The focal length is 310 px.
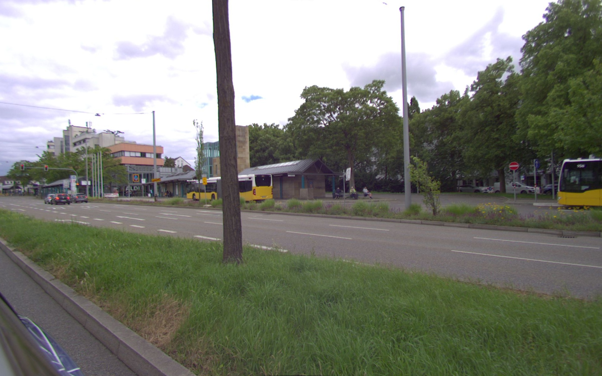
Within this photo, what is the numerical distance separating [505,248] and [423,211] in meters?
6.70

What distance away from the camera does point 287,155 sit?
68.4 m

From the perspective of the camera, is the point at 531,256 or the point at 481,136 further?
the point at 481,136

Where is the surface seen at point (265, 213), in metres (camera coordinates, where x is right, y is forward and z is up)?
(-2.19, 21.92, -1.79)

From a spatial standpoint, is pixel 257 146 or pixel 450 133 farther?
pixel 257 146

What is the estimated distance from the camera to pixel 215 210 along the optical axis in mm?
26381

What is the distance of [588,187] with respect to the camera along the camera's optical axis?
17475 mm

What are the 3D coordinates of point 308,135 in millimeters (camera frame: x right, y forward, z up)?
(1262, 32089, 5107)

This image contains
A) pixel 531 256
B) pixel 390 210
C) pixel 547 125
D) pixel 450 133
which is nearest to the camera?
pixel 531 256

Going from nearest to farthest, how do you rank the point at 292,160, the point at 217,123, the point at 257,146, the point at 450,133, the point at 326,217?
the point at 217,123, the point at 326,217, the point at 450,133, the point at 292,160, the point at 257,146

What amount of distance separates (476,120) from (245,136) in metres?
33.8

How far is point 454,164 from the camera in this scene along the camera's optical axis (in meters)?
44.1

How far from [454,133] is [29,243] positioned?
47.5 metres

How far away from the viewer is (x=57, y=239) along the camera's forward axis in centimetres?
762

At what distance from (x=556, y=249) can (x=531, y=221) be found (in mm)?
4442

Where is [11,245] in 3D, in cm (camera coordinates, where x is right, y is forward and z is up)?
(-752, 826, -150)

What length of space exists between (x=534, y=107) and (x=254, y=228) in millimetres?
23804

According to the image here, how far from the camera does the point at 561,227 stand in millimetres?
11260

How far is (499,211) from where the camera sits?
522 inches

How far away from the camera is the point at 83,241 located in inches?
300

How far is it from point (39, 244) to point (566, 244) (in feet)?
44.8

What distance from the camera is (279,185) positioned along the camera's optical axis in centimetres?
3967

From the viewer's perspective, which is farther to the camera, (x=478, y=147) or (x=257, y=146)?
(x=257, y=146)
